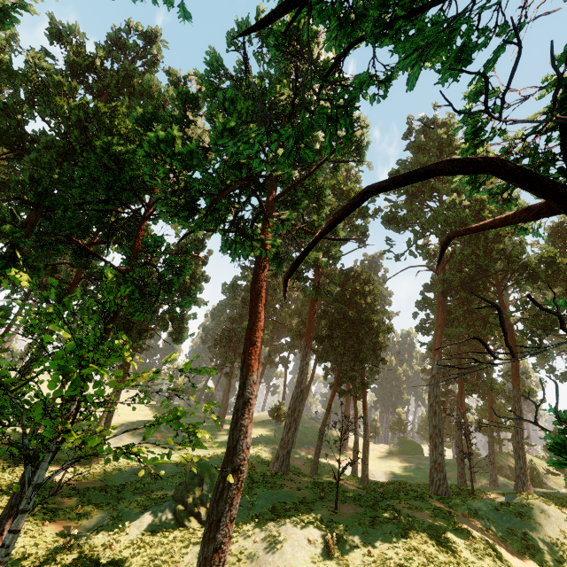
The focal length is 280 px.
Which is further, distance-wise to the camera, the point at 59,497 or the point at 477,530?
the point at 59,497

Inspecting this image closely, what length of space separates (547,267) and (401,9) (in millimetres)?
31092

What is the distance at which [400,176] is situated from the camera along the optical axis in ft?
7.91

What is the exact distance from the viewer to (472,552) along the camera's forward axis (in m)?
13.8

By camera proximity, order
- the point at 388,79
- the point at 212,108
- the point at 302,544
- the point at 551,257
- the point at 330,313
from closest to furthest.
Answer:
the point at 388,79, the point at 302,544, the point at 212,108, the point at 551,257, the point at 330,313

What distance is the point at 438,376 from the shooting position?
2555cm

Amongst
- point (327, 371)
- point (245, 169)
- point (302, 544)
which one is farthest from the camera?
point (327, 371)

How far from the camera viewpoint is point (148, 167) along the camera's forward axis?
7.78 m

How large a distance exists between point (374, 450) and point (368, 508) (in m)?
42.0

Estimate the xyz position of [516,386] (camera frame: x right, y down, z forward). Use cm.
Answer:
(2007, 887, 2438)

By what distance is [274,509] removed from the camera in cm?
1658

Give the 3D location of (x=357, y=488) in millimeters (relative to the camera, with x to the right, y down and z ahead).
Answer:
(5659, 15690, 21688)

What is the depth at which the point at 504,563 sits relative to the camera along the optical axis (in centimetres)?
1391

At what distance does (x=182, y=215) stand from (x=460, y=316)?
32.7 metres

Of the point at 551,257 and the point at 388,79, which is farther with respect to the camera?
the point at 551,257

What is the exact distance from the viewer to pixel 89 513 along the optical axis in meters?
19.2

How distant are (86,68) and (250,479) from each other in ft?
112

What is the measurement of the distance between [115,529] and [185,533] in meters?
3.66

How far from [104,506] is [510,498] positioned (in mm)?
29682

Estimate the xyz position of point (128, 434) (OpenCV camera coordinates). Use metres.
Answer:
(-20.99, 20.51, 38.50)

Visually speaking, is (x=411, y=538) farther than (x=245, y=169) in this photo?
Yes

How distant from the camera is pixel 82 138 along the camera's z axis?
54.6 feet

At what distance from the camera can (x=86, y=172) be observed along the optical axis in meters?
18.5
